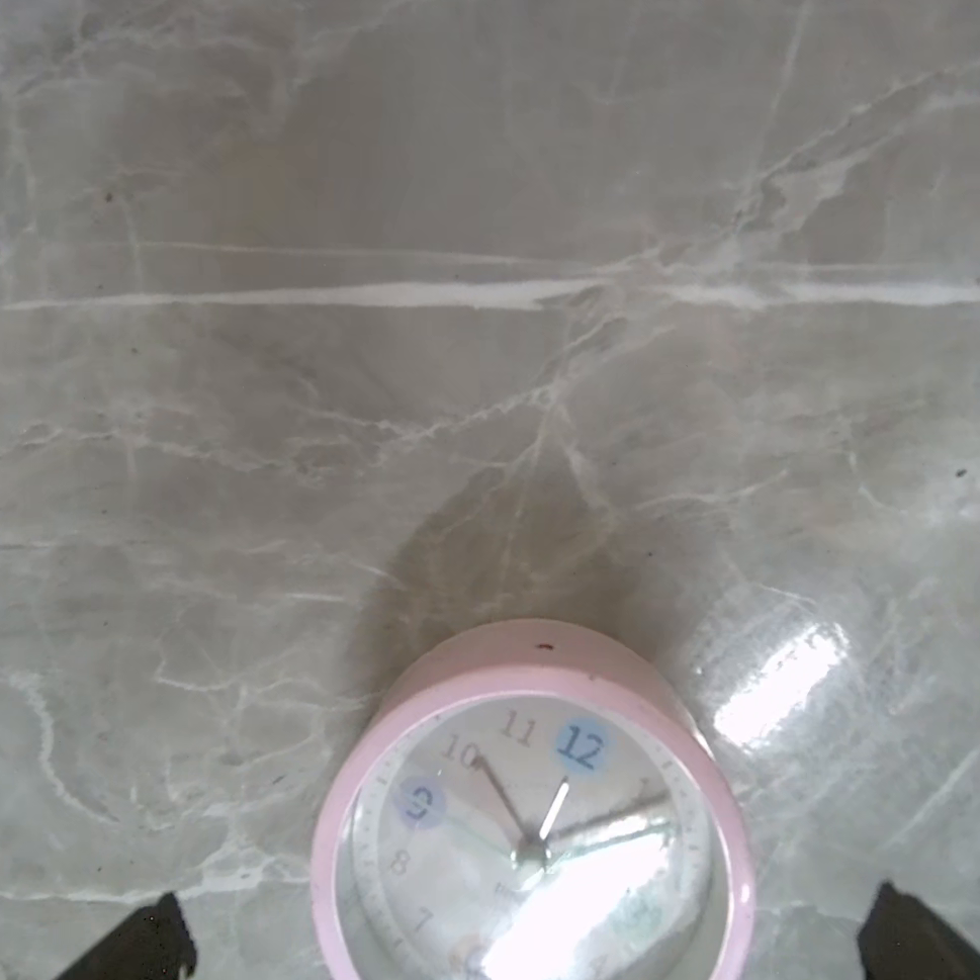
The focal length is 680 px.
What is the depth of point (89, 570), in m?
0.161
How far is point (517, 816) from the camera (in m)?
0.140
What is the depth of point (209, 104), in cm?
14.7
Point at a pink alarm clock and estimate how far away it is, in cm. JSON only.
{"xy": [528, 859], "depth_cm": 14.0}
